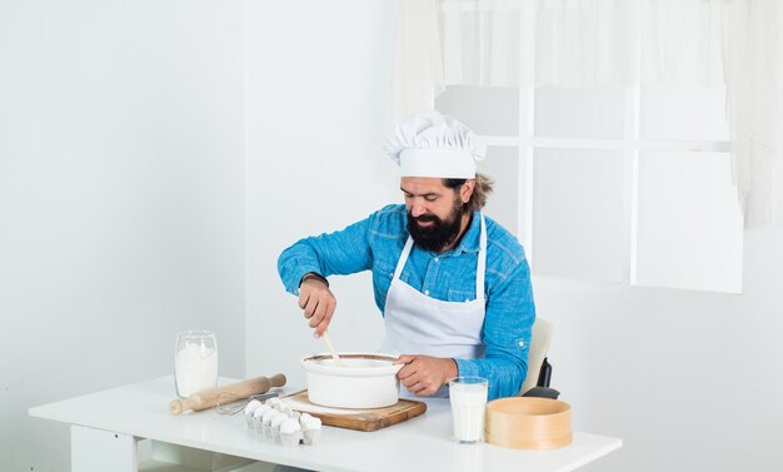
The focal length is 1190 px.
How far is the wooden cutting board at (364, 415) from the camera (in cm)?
260.4
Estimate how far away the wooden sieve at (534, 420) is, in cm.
241.2
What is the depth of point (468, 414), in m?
2.443
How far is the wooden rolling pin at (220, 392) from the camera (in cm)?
277.0
